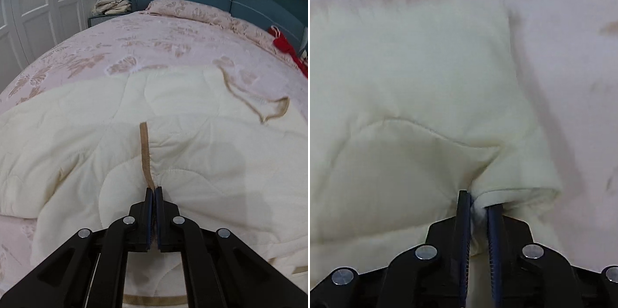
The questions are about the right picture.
Range to point (341, 149)? In inches, please.
Answer: 5.5
10in: is point (497, 60) farther than that from the camera? Yes or no?
Answer: No
Estimate the real-world distance between point (570, 183) and point (341, 149). In inches, please.
Answer: 5.1
